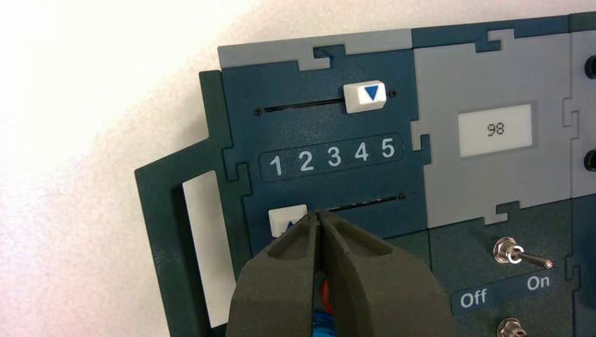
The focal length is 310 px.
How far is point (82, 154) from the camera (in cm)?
20.9
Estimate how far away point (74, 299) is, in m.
0.219
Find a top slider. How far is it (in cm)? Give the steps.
Pixel: (365, 95)
Edges: (345, 99), (386, 93)
Size in pixels = sqrt((386 - 345)**2 + (99 - 93)**2) = 41 px
Actual size ~ 1.9 cm
Depth = focal length * actual size / size in pixels = 310 * 1.9 / 41 = 14.4 cm
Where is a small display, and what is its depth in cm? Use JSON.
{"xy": [495, 129], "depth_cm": 17.1}
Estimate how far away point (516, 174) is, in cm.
17.7
